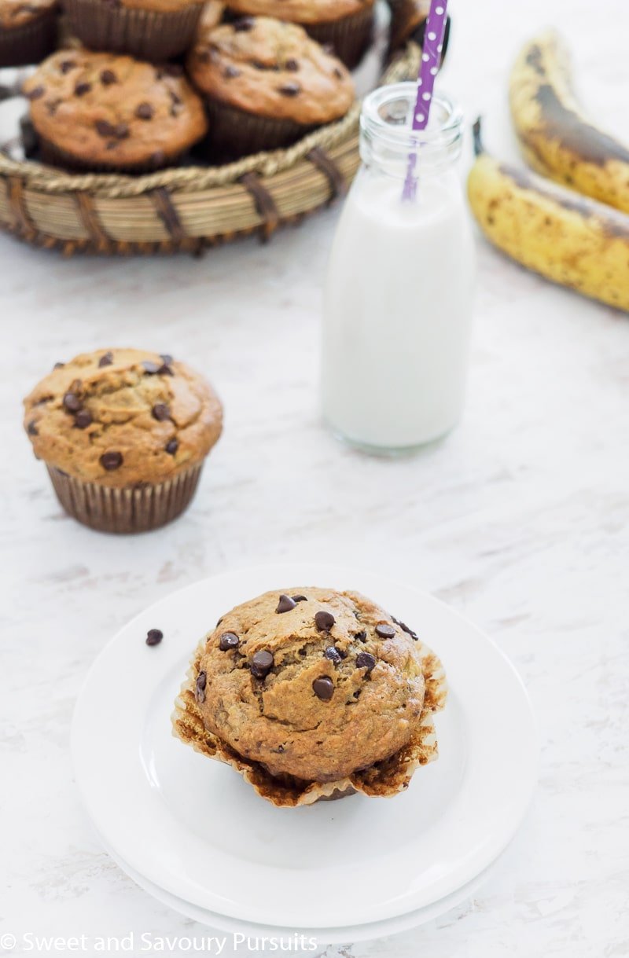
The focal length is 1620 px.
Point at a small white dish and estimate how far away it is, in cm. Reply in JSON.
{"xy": [318, 839], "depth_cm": 52.9}
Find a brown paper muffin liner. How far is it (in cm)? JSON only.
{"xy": [318, 791], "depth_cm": 52.2}
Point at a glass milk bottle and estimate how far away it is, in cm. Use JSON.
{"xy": [400, 284], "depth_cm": 65.6}
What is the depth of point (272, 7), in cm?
82.4
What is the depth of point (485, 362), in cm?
77.2
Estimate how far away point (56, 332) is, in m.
0.767
